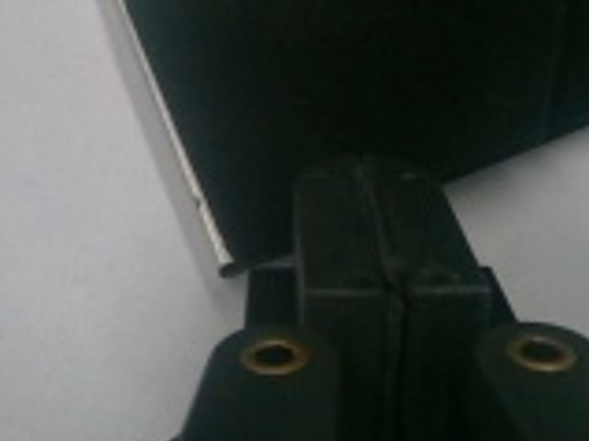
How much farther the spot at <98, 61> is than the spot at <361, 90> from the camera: 0.020m.
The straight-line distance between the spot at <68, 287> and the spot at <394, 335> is 0.057m.
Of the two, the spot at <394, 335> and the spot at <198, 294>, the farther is the spot at <198, 294>.
